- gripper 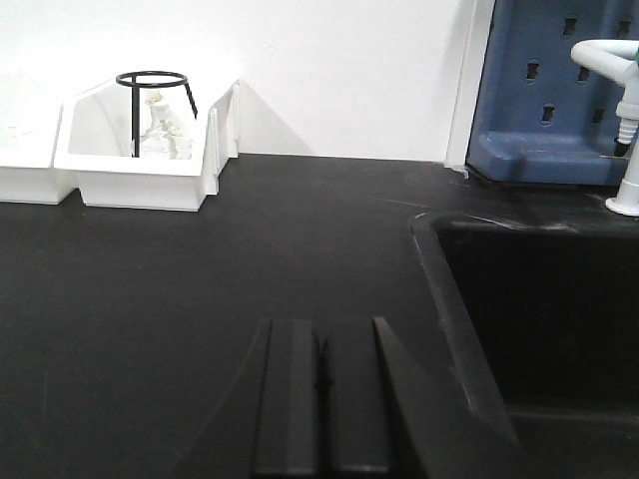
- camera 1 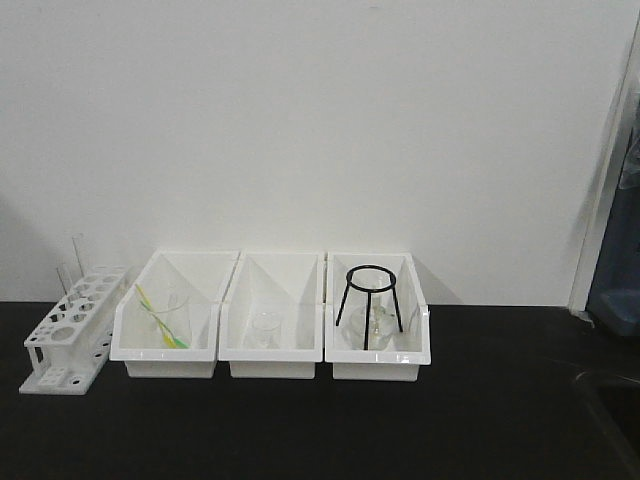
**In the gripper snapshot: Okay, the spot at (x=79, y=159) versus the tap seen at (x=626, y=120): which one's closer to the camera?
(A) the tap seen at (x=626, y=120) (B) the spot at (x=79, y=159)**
(A)

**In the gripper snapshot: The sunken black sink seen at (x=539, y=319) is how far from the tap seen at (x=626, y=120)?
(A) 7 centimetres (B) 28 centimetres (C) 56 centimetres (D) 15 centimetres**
(B)

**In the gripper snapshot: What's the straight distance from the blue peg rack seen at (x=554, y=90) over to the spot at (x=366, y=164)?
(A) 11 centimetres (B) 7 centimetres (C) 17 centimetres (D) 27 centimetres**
(D)

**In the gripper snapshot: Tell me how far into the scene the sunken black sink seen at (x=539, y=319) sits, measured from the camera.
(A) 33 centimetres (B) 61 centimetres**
(B)

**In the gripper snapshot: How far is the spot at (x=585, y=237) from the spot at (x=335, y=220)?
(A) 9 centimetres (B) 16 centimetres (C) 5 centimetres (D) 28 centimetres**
(D)

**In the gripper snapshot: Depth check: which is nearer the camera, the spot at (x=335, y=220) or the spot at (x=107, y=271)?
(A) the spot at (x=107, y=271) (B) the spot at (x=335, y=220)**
(A)

